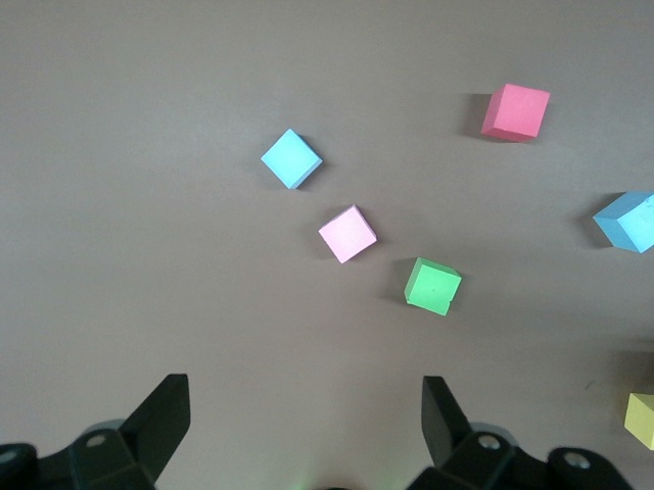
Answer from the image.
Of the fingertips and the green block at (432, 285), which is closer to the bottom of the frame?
the fingertips
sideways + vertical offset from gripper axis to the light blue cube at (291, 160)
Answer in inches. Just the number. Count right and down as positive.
-1.8, -6.0
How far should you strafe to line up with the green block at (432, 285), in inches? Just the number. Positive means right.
+6.2
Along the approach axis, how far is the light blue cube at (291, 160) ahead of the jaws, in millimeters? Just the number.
411
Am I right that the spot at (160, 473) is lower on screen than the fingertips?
yes
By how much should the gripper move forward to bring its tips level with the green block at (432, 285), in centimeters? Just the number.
40.8
